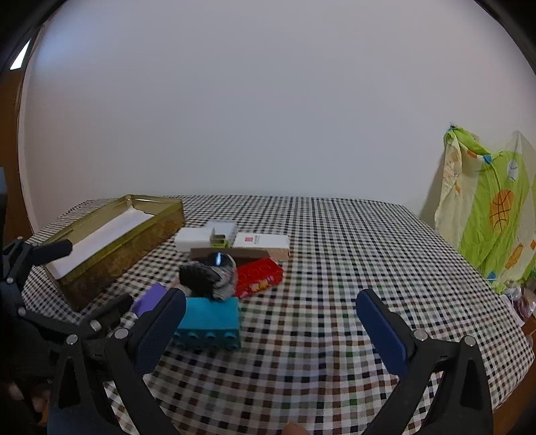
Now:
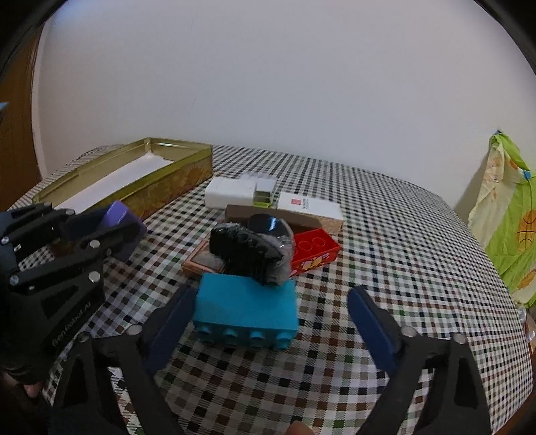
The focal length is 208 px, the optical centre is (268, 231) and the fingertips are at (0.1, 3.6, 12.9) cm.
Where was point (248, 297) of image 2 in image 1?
[204, 310]
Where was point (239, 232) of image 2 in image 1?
[196, 266]
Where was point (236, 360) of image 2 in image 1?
[202, 358]
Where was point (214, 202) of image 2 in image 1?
[183, 247]
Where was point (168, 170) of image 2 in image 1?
[148, 224]
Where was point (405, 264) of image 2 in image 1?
[353, 275]
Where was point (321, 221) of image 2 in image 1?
[269, 252]
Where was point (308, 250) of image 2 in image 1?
[255, 276]
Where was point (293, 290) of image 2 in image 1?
[237, 304]
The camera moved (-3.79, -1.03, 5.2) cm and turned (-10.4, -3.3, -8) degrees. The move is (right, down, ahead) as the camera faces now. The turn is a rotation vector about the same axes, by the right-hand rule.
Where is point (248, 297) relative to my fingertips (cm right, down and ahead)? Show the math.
In image 1: (204, 310)
Lens distortion: too large to triangulate
Depth by eye ≈ 11.2 cm
Right of the camera = (x − centre x) × depth / focal length = (248 − 268) × 11.2 / 208 = -1.1 cm
Down from the camera = (y − centre y) × depth / focal length = (297 − 231) × 11.2 / 208 = 3.6 cm
Offset = (right, down, depth) − fingertips = (-1.1, 3.6, 11.2) − (0.1, 3.6, 12.9) = (-1.2, 0.0, -1.7) cm
Between the fingers? yes
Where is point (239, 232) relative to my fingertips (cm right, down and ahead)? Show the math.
In image 1: (196, 266)
Lens distortion: too large to triangulate
Depth by eye ≈ 12.7 cm
Right of the camera = (x − centre x) × depth / focal length = (239 − 268) × 12.7 / 208 = -1.8 cm
Down from the camera = (y − centre y) × depth / focal length = (232 − 231) × 12.7 / 208 = 0.1 cm
Offset = (right, down, depth) − fingertips = (-1.8, 0.1, 12.7) − (0.1, 3.6, 12.9) = (-1.9, -3.5, -0.2) cm
Between the fingers? no
